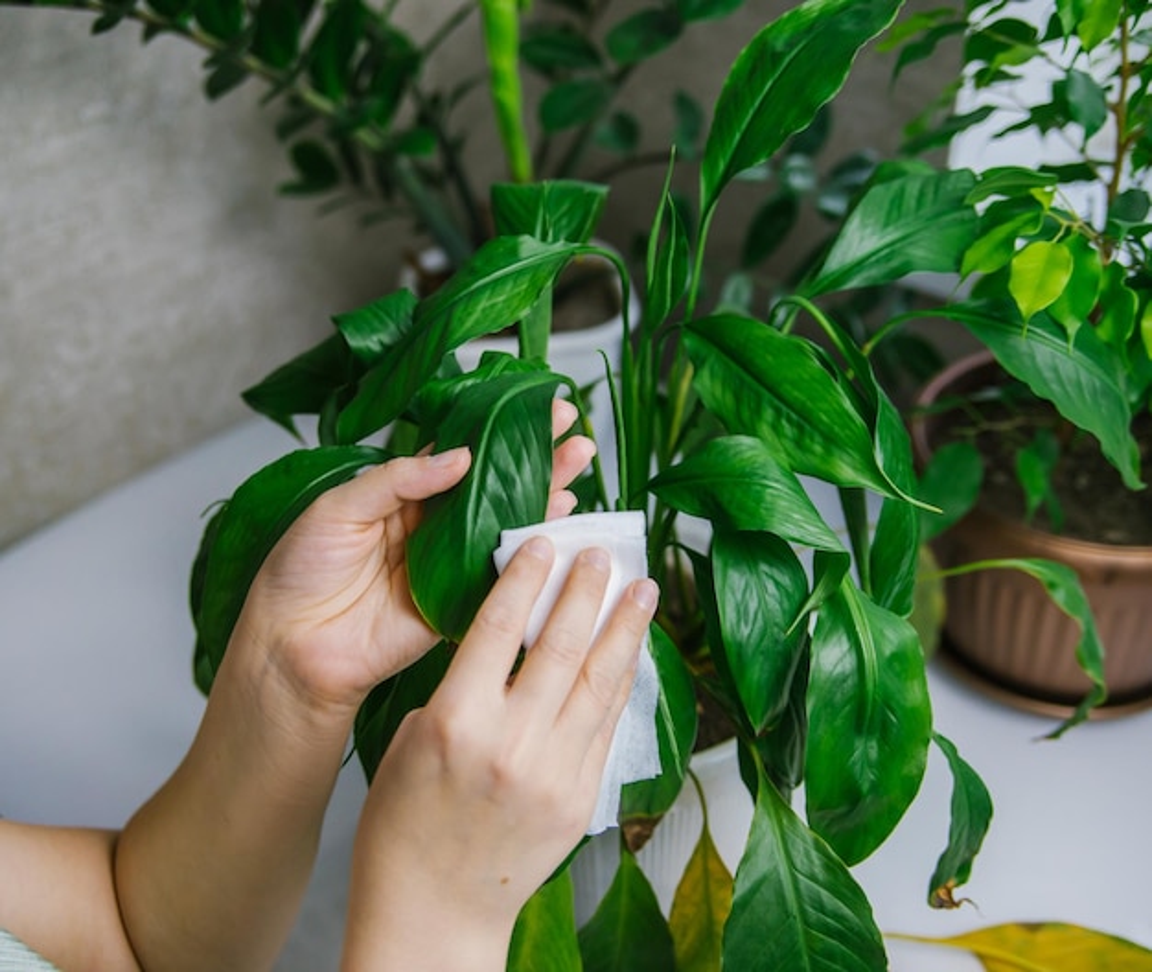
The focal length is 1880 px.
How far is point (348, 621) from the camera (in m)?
0.891
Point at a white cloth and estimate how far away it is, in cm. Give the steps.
Position in the image: (645, 689)
Endpoints: (578, 516), (615, 825)
Size in the image = sqrt((615 - 578)**2 + (825 - 516)**2) = 311 px
Real size ~ 13.9 cm
Depth = focal length * real size / size in the image = 1880 * 13.9 / 311 = 84.0 cm
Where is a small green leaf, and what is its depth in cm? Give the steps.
Position in the image: (764, 626)
Endpoints: (751, 532), (768, 724)
Size in the image = sqrt((768 - 751)**2 + (724 - 532)**2) = 193 px
Real size ~ 9.0 cm
Depth = focal length * real size / size in the image = 1880 * 9.0 / 193 = 87.7 cm
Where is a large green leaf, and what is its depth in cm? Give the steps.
Position in the image: (864, 722)
Endpoints: (849, 578), (856, 862)
Size in the image = sqrt((856 - 849)**2 + (862 - 578)**2) = 284 px
Real size ~ 13.3 cm
Depth = focal length * real size / size in the image = 1880 * 13.3 / 284 = 88.0 cm
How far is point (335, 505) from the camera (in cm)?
85.2
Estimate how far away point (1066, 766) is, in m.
1.172
